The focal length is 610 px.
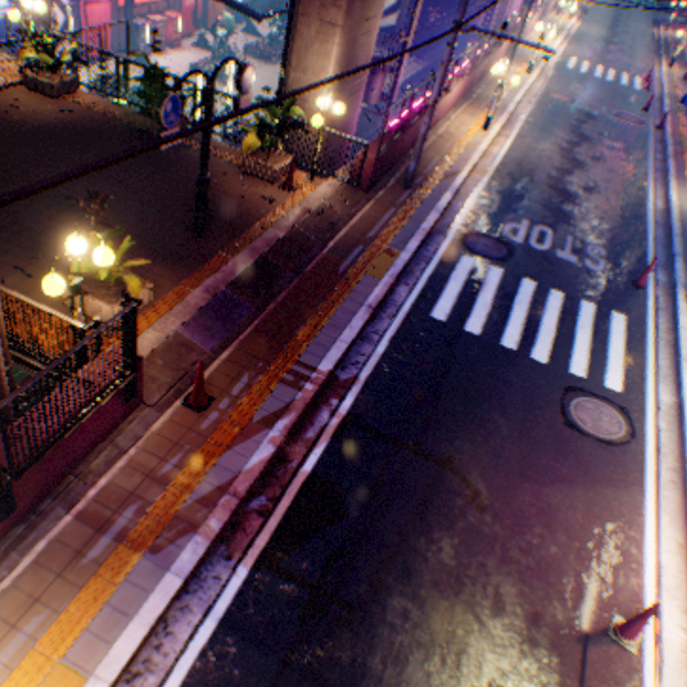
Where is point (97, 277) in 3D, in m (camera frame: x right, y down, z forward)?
(-4.20, -1.10, 10.09)

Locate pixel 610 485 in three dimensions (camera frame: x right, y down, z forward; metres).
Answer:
(4.42, 2.40, 10.32)

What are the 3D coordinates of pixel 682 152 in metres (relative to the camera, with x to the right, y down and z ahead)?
(13.65, -7.67, 25.97)

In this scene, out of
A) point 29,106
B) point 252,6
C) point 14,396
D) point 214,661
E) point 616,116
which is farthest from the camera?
point 252,6

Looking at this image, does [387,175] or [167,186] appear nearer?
[167,186]

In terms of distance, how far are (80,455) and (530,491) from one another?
6855 millimetres

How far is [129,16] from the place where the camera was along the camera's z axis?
36916 mm

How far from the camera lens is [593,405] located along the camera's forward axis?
1191cm

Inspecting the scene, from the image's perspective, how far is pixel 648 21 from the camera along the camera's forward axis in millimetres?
57313

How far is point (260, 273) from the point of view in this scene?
12.3 metres

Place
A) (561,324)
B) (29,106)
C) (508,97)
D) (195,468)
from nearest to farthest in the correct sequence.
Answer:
(195,468) → (561,324) → (29,106) → (508,97)

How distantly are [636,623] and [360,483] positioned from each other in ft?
13.2

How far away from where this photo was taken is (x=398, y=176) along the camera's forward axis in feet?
59.0

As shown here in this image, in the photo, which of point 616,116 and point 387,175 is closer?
point 387,175

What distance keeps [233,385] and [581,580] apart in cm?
595

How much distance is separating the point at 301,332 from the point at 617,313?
814 centimetres

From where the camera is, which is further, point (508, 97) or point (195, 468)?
point (508, 97)

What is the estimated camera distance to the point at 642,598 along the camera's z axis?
8682 mm

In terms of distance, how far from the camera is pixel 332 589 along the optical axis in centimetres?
767

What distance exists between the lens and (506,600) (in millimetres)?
8146

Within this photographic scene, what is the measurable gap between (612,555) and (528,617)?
6.49 ft

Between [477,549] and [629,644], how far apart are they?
2.19 meters

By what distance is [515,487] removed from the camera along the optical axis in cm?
980
